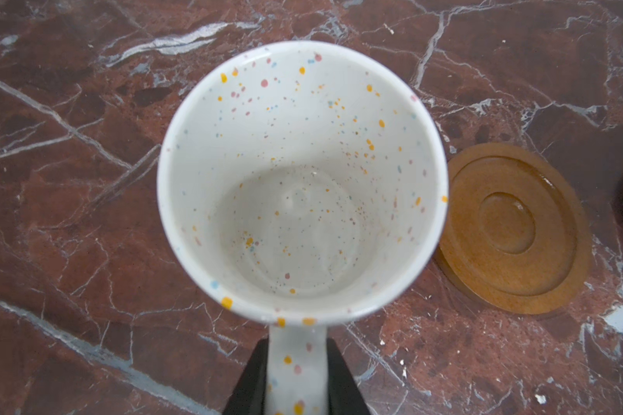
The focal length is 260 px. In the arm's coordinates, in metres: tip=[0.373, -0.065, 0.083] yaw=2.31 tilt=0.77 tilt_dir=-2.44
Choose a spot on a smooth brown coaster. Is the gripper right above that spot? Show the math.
Smooth brown coaster: pixel (514, 250)
Where the gripper would land: (294, 355)
Error right in the image: about 0.152 m
Error up in the image: about 0.043 m
Image right, in the arm's axes = (cos(yaw), sin(yaw)) = (cos(2.31), sin(2.31)) = (-0.674, 0.739)
Image up, in the arm's axes = (-sin(yaw), cos(yaw)) = (-0.739, -0.674)
Move = error right * image right + error up * image up = 0.152 * (-0.674, 0.739) + 0.043 * (-0.739, -0.674) = (-0.134, 0.083) m
New position = tip + move = (0.373, -0.065) + (-0.134, 0.083) = (0.239, 0.018) m
Length of the move = sqrt((-0.134)^2 + 0.083^2) = 0.158 m
Lined up (within 0.02 m)? 0.158 >= 0.02, so no
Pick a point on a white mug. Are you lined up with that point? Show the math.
White mug: pixel (268, 167)
Where the gripper would land: (294, 355)
Error right in the image: about -0.013 m
Error up in the image: about 0.079 m
Image right, in the arm's axes = (cos(yaw), sin(yaw)) = (cos(2.31), sin(2.31)) = (-0.674, 0.739)
Image up, in the arm's axes = (-sin(yaw), cos(yaw)) = (-0.739, -0.674)
Move = error right * image right + error up * image up = -0.013 * (-0.674, 0.739) + 0.079 * (-0.739, -0.674) = (-0.050, -0.063) m
New position = tip + move = (0.373, -0.065) + (-0.050, -0.063) = (0.323, -0.128) m
Length of the move = sqrt((-0.050)^2 + (-0.063)^2) = 0.080 m
Lined up (within 0.02 m)? 0.080 >= 0.02, so no
